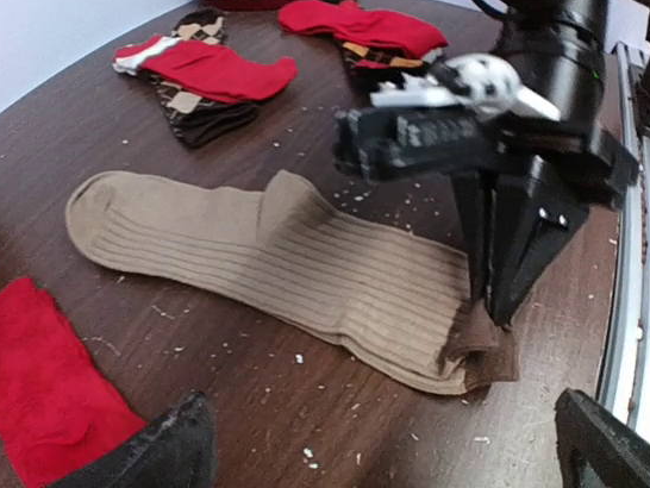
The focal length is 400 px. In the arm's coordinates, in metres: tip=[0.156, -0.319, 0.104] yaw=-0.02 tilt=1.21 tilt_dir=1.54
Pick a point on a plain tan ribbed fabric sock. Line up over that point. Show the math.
Plain tan ribbed fabric sock: at (379, 291)
Where the gripper would land: (377, 469)
Gap right in the picture ≈ -0.001 m
Gap up in the picture ≈ 0.099 m
Picture right, in the arm's axes = (cos(yaw), sin(yaw)) = (cos(-0.02), sin(-0.02)) = (1.000, -0.020)
Picture up, in the arm's axes = (-sin(yaw), cos(yaw)) = (0.020, 1.000)
Move = gap right × picture right + gap up × picture up = -0.001 × (1.000, -0.020) + 0.099 × (0.020, 1.000) = (0.001, 0.099) m
Target = tip + move = (0.156, -0.319) + (0.001, 0.099) = (0.157, -0.220) m
Length of the move = √(0.001² + 0.099²) = 0.099 m
Lined up to begin with (within 0.02 m)? 0.099 ≥ 0.02, so no
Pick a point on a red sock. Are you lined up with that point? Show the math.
Red sock: at (212, 72)
Where the gripper would land: (377, 469)
Gap right in the picture ≈ -0.177 m
Gap up in the picture ≈ 0.332 m
Picture right, in the arm's axes = (cos(yaw), sin(yaw)) = (cos(-0.02), sin(-0.02)) = (1.000, -0.020)
Picture up, in the arm's axes = (-sin(yaw), cos(yaw)) = (0.020, 1.000)
Move = gap right × picture right + gap up × picture up = -0.177 × (1.000, -0.020) + 0.332 × (0.020, 1.000) = (-0.170, 0.336) m
Target = tip + move = (0.156, -0.319) + (-0.170, 0.336) = (-0.014, 0.017) m
Length of the move = √((-0.170)² + 0.336²) = 0.377 m
Lined up (within 0.02 m)? 0.377 ≥ 0.02, so no
